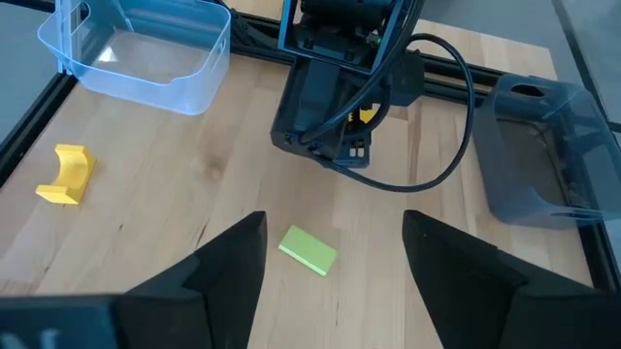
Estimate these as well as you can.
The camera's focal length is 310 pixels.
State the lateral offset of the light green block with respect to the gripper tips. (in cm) left by 1.4
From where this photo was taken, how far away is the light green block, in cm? 35.1
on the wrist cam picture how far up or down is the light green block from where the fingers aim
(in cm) down by 14.9
